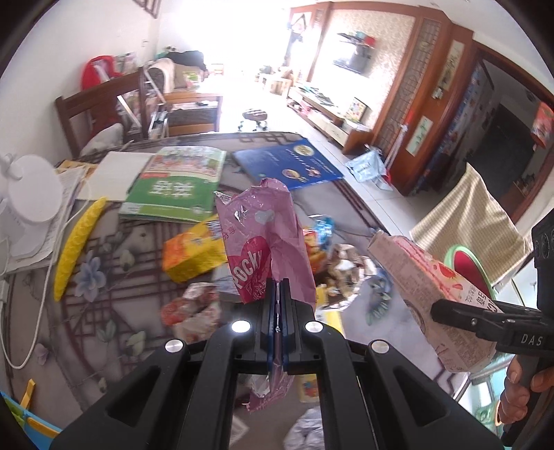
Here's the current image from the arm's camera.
Find the distance between the point at (265, 314) and the camera. In centimeters, please. Number only.
8.8

Estimate the distance between the camera and the point at (331, 73). In centimeters, please. Number only.
269.2

Which is nearer to the camera, would you say: the point at (145, 293) or the point at (214, 341)?
point at (214, 341)

